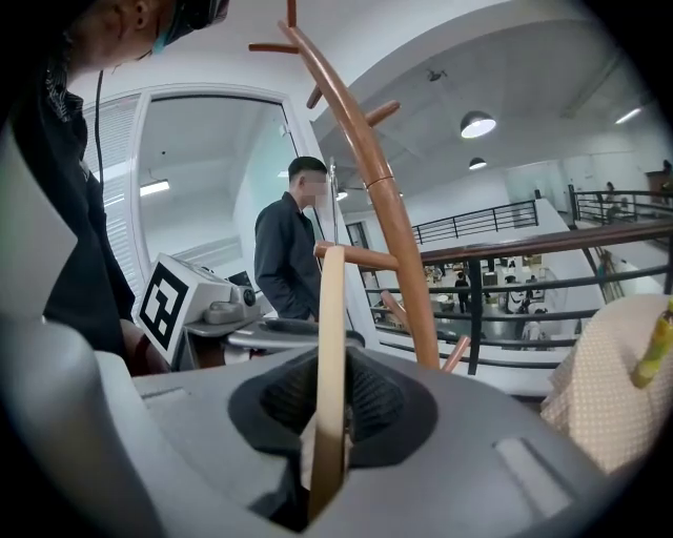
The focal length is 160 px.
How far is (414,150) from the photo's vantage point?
4216mm

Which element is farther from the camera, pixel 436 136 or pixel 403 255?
pixel 436 136

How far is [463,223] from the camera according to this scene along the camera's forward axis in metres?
5.211

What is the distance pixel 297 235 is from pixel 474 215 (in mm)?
6892

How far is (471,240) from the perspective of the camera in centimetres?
490.7

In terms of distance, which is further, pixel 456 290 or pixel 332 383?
pixel 456 290

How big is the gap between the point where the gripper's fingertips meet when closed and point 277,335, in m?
0.047

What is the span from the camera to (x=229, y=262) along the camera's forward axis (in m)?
3.260

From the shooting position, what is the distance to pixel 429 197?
224.01 inches

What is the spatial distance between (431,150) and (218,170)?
614.8 cm

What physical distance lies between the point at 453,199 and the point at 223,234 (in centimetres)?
760.4

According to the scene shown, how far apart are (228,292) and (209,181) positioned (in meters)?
4.153

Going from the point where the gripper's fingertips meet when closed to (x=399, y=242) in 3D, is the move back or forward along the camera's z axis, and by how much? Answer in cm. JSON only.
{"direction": "forward", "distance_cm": 5.2}

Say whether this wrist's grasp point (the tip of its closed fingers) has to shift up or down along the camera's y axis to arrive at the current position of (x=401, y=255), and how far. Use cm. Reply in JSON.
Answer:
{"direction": "up", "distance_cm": 6.5}

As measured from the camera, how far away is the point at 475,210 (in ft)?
15.391

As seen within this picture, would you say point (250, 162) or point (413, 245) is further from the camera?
point (250, 162)

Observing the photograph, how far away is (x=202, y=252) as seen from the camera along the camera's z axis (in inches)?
112.91

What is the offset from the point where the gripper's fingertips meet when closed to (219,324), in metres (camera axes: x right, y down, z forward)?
(-0.093, -0.005, 0.006)

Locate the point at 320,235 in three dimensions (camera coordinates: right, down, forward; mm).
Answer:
(-117, -212, 1057)

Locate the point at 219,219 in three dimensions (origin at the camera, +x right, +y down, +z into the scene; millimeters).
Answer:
(-2727, -1112, 3100)

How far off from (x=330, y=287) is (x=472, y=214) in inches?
285.33

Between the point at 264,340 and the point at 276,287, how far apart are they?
2.557 feet

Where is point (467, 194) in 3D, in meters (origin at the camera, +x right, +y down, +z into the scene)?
(4.858, -2.712, 4.684)

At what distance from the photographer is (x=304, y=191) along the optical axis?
2.998 ft

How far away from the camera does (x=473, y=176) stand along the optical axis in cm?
424.8

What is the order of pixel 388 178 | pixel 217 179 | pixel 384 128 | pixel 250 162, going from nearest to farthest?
pixel 388 178
pixel 250 162
pixel 217 179
pixel 384 128

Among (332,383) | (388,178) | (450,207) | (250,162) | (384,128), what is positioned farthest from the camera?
(450,207)
